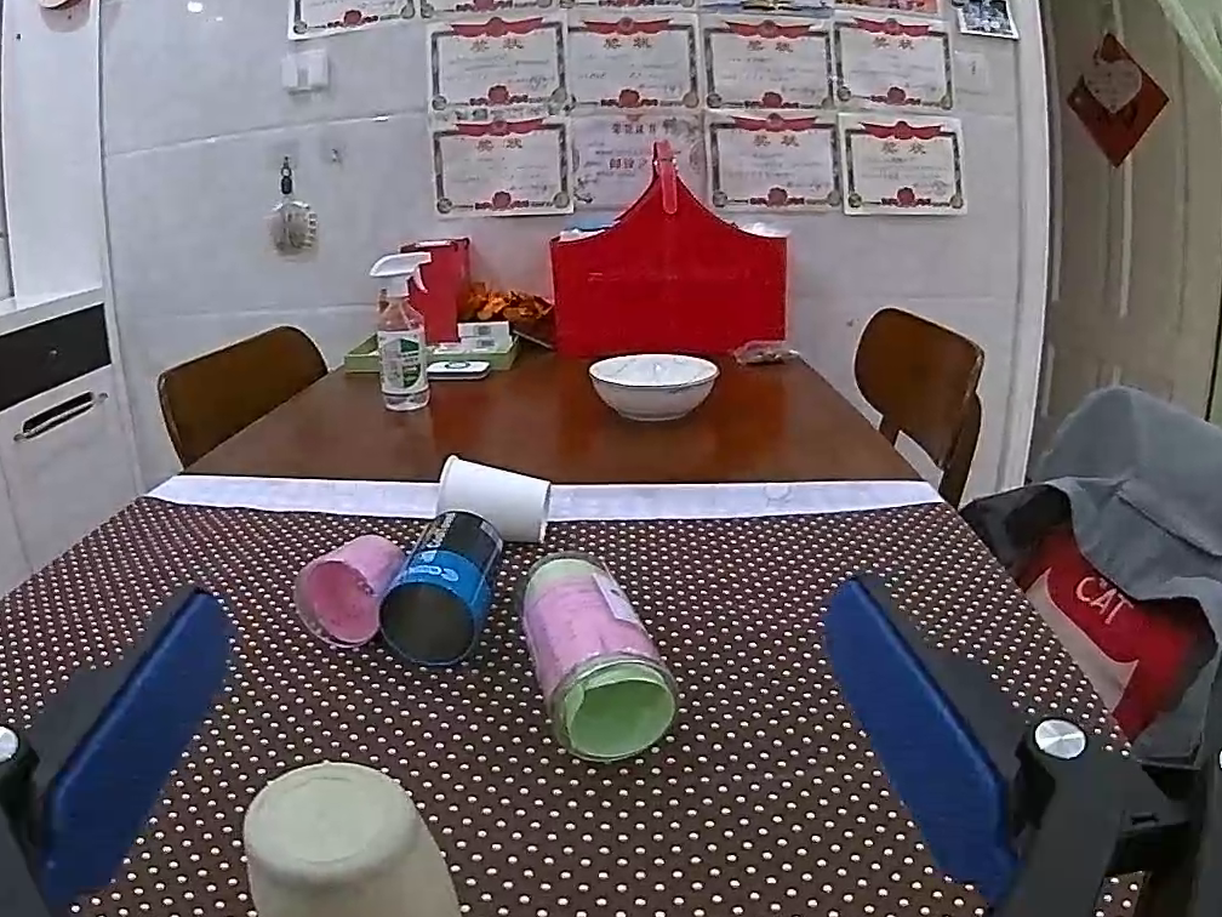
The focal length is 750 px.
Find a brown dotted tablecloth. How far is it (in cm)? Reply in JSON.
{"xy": [704, 901], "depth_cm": 27.0}
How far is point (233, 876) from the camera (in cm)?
28.5
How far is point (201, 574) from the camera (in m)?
0.586
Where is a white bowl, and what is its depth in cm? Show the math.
Location: (652, 386)
Edge pixels: (593, 386), (712, 390)
Apparent span = √((712 − 593)² + (390 − 386)²) = 119 px
Physical span ≈ 15.3 cm
Depth = focal length × physical span / apparent span = 750 × 15.3 / 119 = 96.4 cm
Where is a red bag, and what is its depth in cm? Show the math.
Location: (668, 283)
Edge pixels: (550, 254), (787, 248)
Apparent span = √((787 − 550)² + (254 − 248)²) = 237 px
Physical span ≈ 42.3 cm
Depth = focal length × physical span / apparent span = 750 × 42.3 / 237 = 133.9 cm
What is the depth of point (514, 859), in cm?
30.7
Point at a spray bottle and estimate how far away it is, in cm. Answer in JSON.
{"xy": [401, 343], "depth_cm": 103.8}
